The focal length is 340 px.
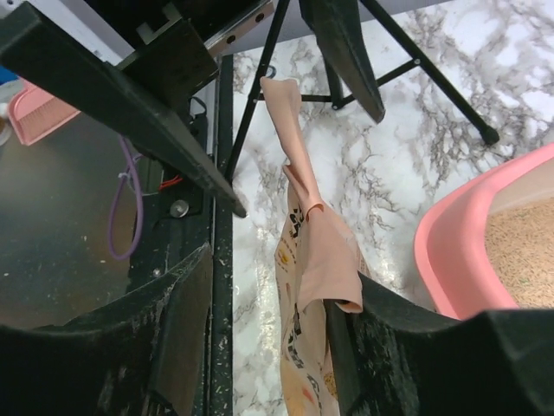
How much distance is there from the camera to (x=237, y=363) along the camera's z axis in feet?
1.330

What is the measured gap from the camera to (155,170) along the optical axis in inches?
22.50

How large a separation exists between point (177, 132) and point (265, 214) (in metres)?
0.329

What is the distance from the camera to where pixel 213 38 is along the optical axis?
0.602 feet

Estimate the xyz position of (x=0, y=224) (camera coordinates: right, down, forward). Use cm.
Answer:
(-49.5, 2.7, 59.5)

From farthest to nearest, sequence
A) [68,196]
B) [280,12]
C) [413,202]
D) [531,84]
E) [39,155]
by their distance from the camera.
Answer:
[39,155]
[68,196]
[531,84]
[413,202]
[280,12]

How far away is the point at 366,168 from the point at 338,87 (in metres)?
0.134

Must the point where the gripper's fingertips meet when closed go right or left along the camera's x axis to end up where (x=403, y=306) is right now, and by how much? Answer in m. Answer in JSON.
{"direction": "right", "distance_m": 0.036}

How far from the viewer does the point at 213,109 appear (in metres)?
0.611

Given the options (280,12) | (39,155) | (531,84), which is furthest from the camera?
(39,155)

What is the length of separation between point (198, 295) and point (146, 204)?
45.8cm

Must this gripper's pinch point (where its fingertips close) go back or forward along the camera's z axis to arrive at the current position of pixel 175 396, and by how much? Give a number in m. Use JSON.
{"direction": "back", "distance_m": 0.053}

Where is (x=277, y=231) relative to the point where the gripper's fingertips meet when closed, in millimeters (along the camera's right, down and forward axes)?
(3, 11, 324)

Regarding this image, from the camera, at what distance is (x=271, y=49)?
0.412 metres

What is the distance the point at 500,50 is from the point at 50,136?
82.7 centimetres

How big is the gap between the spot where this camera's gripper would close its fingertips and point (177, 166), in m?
0.059

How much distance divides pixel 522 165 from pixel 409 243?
167 mm

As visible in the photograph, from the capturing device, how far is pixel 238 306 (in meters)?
0.437

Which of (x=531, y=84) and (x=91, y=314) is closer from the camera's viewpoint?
(x=91, y=314)

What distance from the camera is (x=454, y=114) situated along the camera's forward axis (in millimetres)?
494

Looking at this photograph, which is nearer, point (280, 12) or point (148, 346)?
point (148, 346)

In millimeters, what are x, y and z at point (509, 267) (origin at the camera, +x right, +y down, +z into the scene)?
(259, 65, 378)

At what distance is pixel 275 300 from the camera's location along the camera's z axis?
1.409ft

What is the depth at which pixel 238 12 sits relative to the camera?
0.182 meters

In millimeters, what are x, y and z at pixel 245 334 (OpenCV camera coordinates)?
(-42, 153, 419)

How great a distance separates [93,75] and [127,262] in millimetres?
426

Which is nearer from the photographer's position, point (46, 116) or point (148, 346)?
point (148, 346)
